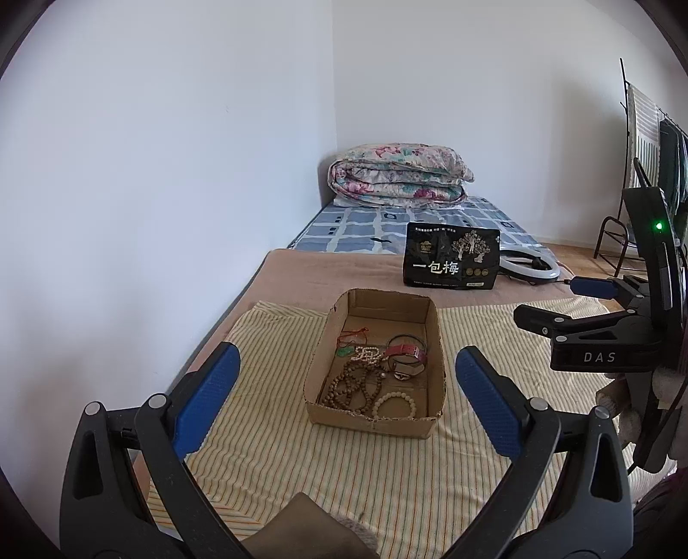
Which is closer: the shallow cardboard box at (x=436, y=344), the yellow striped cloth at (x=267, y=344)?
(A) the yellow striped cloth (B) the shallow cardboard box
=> (B)
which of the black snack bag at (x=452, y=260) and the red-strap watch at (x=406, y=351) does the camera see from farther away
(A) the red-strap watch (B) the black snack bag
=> (B)
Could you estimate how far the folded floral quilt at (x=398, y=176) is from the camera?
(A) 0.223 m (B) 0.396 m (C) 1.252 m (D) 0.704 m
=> (C)
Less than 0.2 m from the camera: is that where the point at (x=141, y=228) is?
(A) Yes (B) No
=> (B)
